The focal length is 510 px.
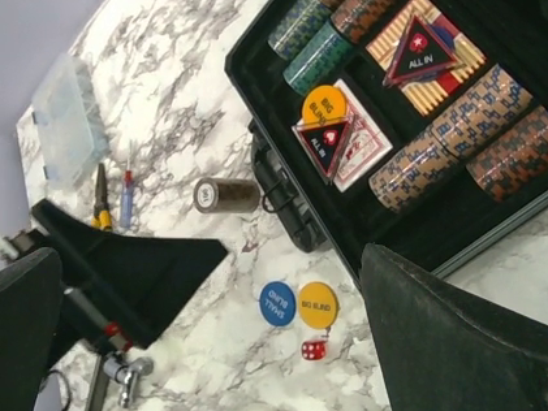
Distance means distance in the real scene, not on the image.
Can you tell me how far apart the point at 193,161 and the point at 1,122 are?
60.8 cm

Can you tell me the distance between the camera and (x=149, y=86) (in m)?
0.736

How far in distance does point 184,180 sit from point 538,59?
1.458 ft

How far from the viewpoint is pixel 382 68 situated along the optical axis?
0.470 metres

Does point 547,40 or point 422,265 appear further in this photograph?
point 422,265

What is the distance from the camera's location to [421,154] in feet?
1.369

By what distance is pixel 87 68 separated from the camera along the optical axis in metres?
0.855

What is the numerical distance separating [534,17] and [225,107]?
36.1cm

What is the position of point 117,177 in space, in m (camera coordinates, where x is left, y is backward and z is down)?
(0.244, -0.780, -0.044)

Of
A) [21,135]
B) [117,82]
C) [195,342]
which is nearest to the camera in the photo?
[195,342]

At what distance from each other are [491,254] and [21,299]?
1.283 feet

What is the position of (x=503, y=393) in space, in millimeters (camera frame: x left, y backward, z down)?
(-32, -76, 27)

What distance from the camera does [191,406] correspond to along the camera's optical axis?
651 millimetres

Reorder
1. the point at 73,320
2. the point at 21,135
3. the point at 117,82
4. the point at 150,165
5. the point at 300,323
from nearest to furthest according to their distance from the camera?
the point at 73,320
the point at 300,323
the point at 150,165
the point at 117,82
the point at 21,135

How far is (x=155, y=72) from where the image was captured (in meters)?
0.728

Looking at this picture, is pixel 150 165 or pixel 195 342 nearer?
pixel 195 342

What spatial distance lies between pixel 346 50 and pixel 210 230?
28.0 cm

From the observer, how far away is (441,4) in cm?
42.6

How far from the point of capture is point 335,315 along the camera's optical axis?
1.693 ft

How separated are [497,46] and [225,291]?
39.2 centimetres

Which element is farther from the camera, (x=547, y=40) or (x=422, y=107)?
(x=422, y=107)

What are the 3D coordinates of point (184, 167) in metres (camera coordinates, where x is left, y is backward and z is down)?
(0.121, -0.677, -0.052)

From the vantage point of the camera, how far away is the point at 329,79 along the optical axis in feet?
1.645
